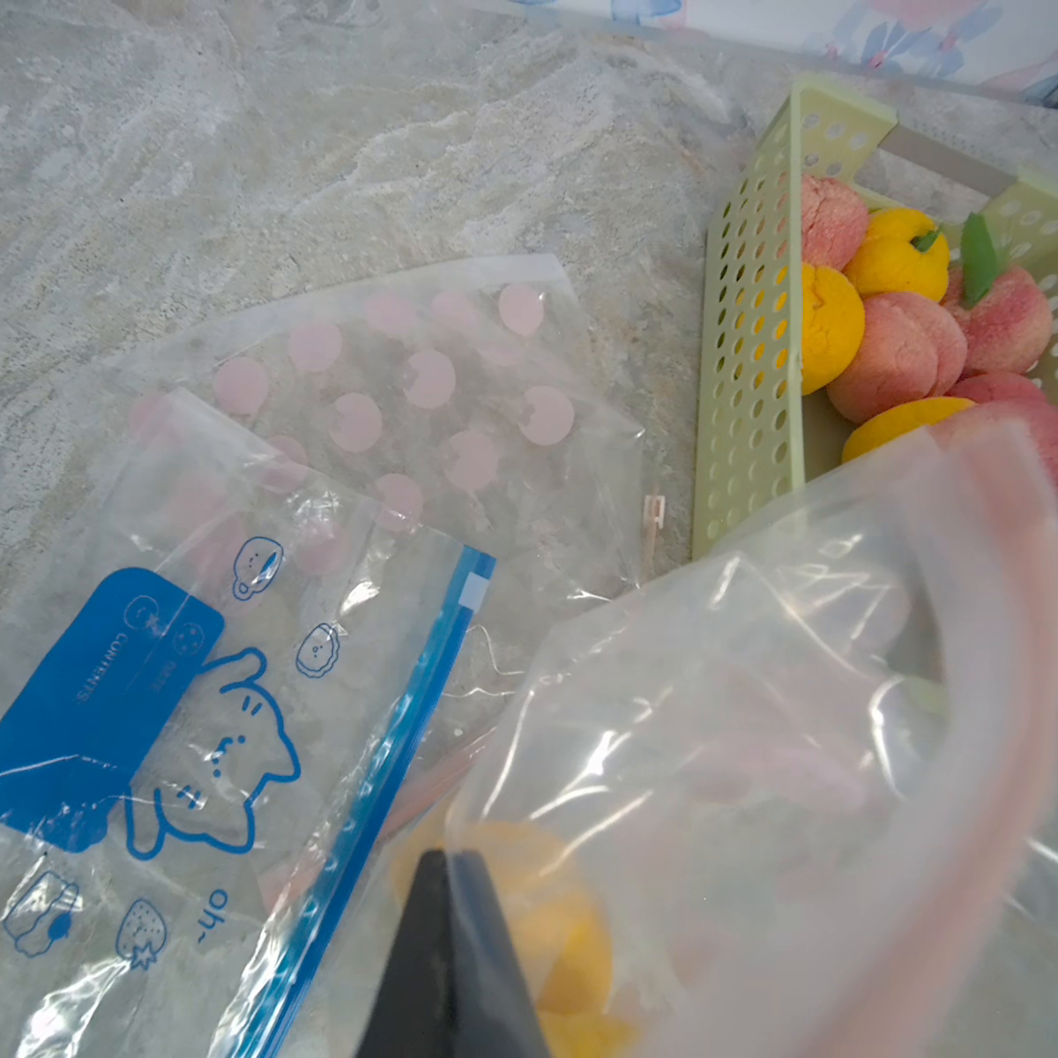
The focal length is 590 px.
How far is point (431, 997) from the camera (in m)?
0.066
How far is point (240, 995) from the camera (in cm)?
20.9
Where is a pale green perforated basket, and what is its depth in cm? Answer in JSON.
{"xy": [769, 438], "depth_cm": 25.6}
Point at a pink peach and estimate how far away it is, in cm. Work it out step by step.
Pixel: (910, 358)
Endpoints: (860, 347), (950, 385)
Span in the image = sqrt((950 - 860)**2 + (385 - 347)**2) = 98 px
Actual span ~ 5.2 cm
Depth = focal length * actual span / span in the image = 590 * 5.2 / 98 = 31.3 cm
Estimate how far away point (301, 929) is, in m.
0.217
